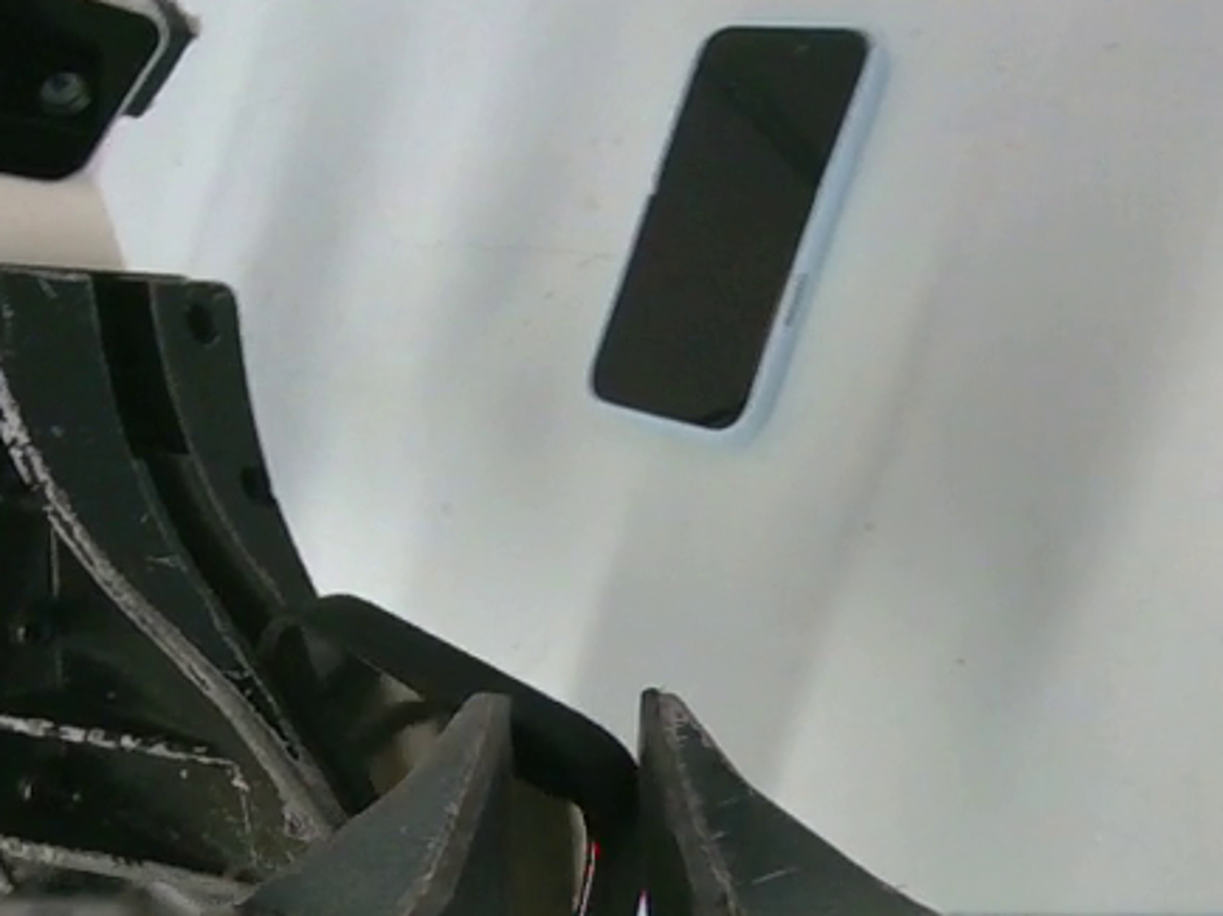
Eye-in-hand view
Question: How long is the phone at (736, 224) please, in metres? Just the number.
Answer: 0.145

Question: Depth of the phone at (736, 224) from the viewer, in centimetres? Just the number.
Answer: 38.8

